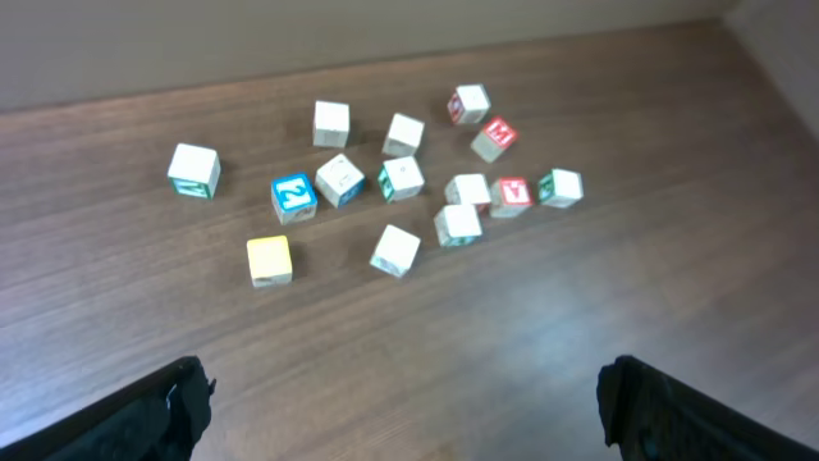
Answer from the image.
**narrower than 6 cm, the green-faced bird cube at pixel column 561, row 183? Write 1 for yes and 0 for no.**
1

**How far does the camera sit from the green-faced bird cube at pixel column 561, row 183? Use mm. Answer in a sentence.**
The green-faced bird cube at pixel column 561, row 183 appears at a camera distance of 423 mm.

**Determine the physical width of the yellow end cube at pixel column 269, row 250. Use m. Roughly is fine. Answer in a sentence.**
The true width of the yellow end cube at pixel column 269, row 250 is 0.03 m.

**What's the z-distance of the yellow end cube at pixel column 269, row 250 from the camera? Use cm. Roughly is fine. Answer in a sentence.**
Relative to the camera, the yellow end cube at pixel column 269, row 250 sits at a depth of 32 cm.

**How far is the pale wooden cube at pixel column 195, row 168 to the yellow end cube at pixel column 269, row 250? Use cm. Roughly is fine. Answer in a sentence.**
The direct distance between the pale wooden cube at pixel column 195, row 168 and the yellow end cube at pixel column 269, row 250 works out to 9 cm.

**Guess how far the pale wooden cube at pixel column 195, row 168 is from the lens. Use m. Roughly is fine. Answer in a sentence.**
The range from the camera to the pale wooden cube at pixel column 195, row 168 is 0.32 m.

